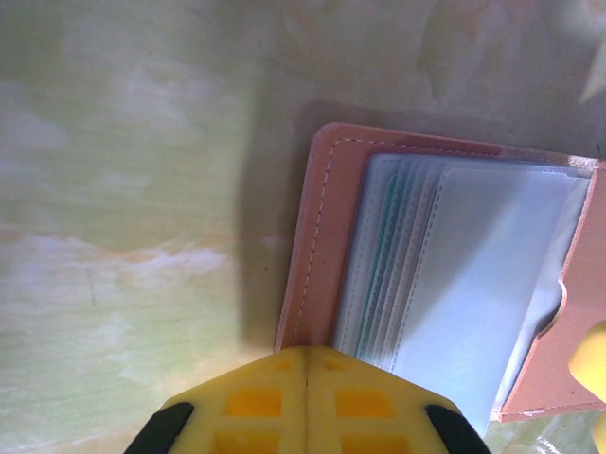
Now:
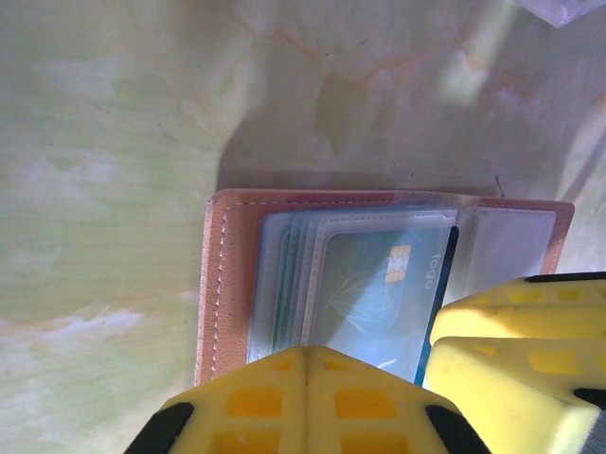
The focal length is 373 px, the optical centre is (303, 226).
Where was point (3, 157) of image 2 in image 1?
[103, 63]
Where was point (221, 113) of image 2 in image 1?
[323, 36]
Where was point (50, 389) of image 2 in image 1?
[132, 324]
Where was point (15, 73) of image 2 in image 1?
out of view
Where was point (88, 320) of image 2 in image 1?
[172, 255]
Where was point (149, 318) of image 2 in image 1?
[231, 261]
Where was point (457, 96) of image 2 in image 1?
[571, 43]
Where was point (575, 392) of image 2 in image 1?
out of view
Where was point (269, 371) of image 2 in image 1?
on the gripper
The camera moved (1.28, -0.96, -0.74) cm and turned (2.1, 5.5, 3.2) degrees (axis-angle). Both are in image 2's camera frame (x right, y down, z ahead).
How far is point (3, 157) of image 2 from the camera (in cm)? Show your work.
Same point in image 1: (103, 63)
Lens distortion: small
With the camera's turn undone = (103, 63) rotated by (-2.1, -5.5, -3.2) degrees = (49, 83)
Shift in y = 83 - 157 = -74 px
Pixels from centre = 83 - 226 = -143 px
Depth = (focal length * move down - pixels from centre * move ahead) / shift = (373 * (-0.96) - (-143) * (-0.74)) / (-74) = (-358.08 - 105.82) / (-74) = -463.9 / (-74) = 6.3 cm
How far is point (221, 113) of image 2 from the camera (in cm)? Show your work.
Same point in image 1: (323, 36)
Lens distortion: small
With the camera's turn undone = (323, 36) rotated by (-2.1, -5.5, -3.2) degrees = (277, 53)
Shift in y = 53 - 113 = -60 px
Pixels from centre = 53 - 226 = -173 px
Depth = (focal length * move down - pixels from centre * move ahead) / shift = (373 * (-0.96) - (-173) * (-0.74)) / (-60) = (-358.08 - 128.02) / (-60) = -486.1 / (-60) = 8.1 cm
